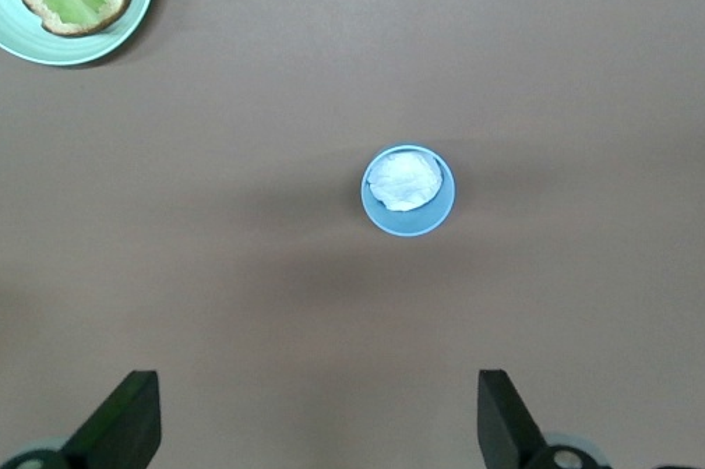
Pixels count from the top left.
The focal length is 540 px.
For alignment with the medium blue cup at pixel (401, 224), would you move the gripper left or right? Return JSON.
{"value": "right"}

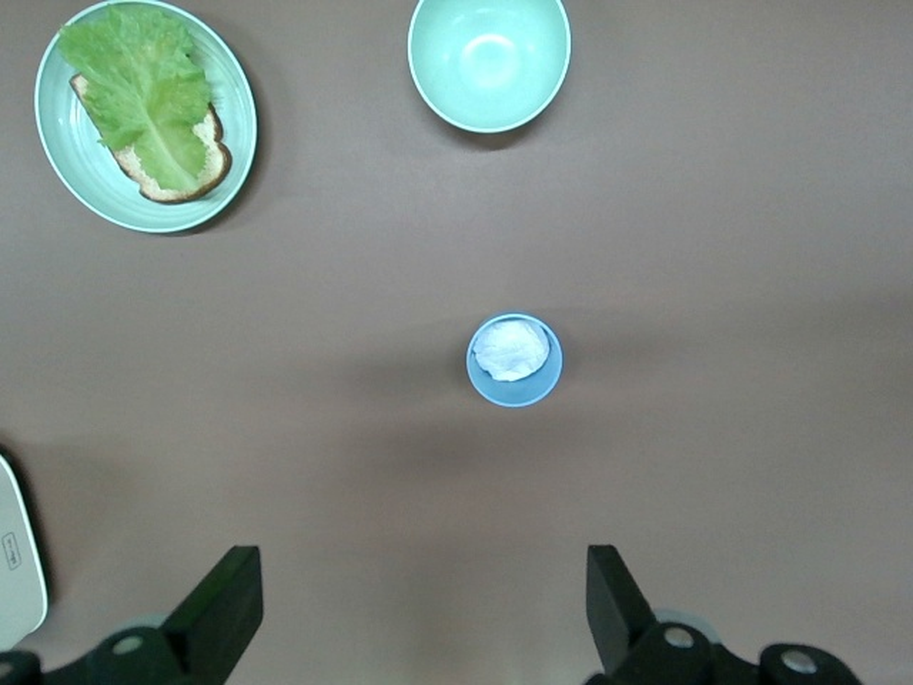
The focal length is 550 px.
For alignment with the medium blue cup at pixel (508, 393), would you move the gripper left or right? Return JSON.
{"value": "right"}

